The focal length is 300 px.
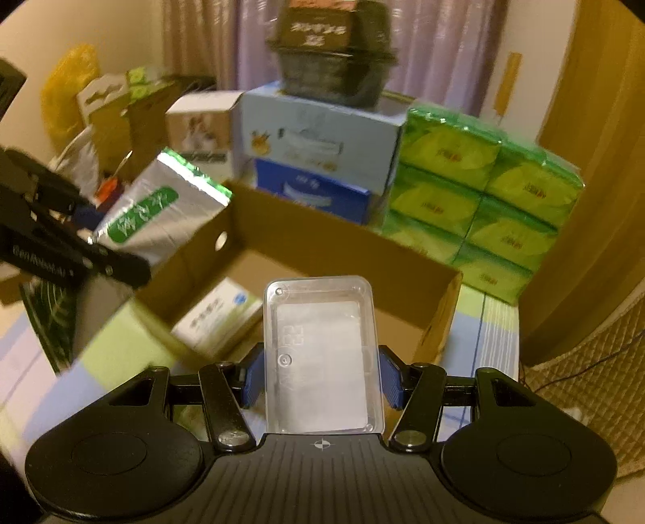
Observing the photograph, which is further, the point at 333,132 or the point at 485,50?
the point at 485,50

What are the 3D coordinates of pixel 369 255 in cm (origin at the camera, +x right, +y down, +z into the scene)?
(5.7, -2.8, 36.1)

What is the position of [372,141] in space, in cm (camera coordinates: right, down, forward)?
(7.3, -20.0, 40.4)

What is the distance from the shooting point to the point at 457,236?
42.4 cm

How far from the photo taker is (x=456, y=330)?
0.417 meters

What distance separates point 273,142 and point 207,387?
0.483 meters

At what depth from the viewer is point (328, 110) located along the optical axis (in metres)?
0.398

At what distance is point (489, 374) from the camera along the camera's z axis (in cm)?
8.1

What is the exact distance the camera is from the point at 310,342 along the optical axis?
12.6 cm

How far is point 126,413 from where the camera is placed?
5.7cm

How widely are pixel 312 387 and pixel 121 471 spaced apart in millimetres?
87

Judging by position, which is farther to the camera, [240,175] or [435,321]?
[240,175]

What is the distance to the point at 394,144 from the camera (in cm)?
39.3

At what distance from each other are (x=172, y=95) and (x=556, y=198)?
4.847ft

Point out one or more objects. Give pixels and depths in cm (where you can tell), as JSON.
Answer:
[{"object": "small white carton", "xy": [218, 319], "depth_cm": 36.9}, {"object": "clear plastic case", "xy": [323, 355]}]

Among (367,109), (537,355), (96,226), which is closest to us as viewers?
(96,226)

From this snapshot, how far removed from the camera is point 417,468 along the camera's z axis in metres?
0.047

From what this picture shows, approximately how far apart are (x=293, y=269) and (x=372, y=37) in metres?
0.365
